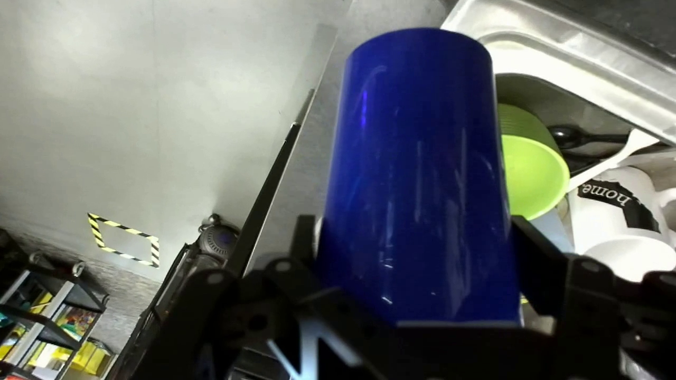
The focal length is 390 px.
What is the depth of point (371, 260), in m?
0.120
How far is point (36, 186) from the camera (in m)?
2.104
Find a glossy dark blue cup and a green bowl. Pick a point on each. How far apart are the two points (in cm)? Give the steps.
Glossy dark blue cup: at (416, 254), depth ≈ 11.6 cm
Green bowl: at (536, 168), depth ≈ 38.6 cm
Difference in the image plane ≈ 17.8 cm
Depth difference = 38.6 − 11.6 = 27.0 cm
Straight-line distance = √(difference in the image plane² + depth difference²) = √(17.8² + 27.0²) = 32.3 cm
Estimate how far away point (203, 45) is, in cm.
126.7
